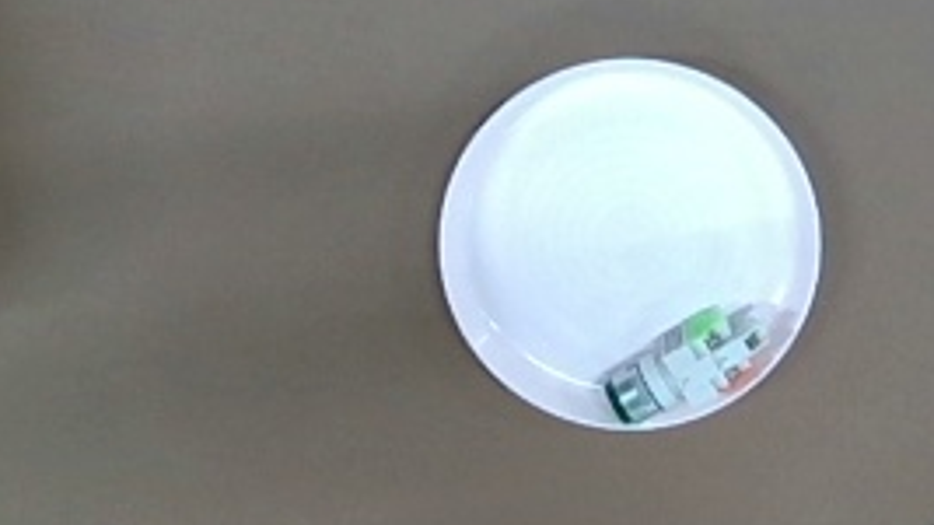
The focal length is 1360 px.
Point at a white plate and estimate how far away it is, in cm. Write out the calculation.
Location: (631, 194)
Opposite edges: (447, 298), (806, 178)
Size in pixels = √((806 - 447)² + (298 - 178)²) = 379 px
Real size ≈ 18.4 cm
Distance from the camera = focal length · real size / size in pixels = 1360 · 18.4 / 379 = 66.0 cm
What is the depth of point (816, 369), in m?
0.680
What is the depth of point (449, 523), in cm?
69.1
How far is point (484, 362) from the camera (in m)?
0.661
